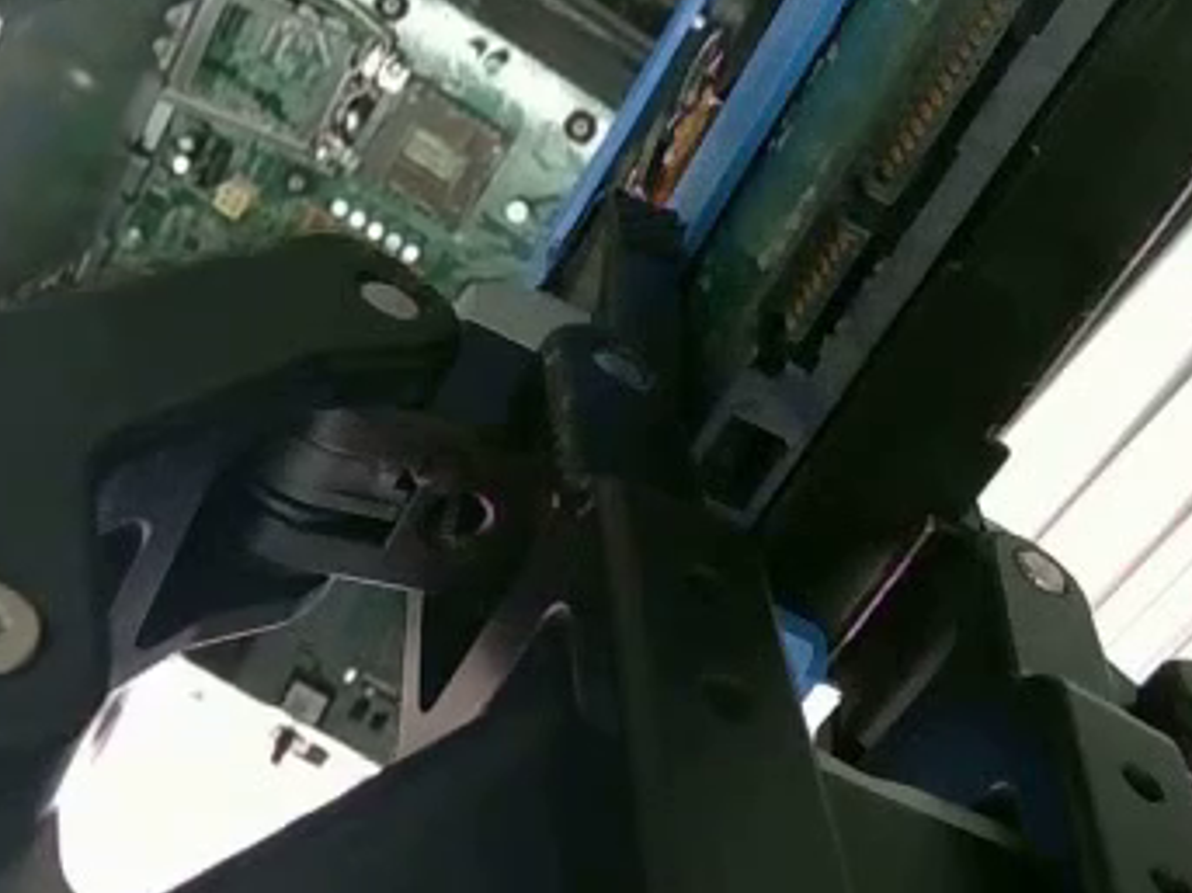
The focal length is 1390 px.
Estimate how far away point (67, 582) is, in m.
0.07
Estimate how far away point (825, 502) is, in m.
0.13
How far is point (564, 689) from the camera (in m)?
0.09
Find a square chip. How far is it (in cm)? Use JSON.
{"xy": [432, 147], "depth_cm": 48.4}
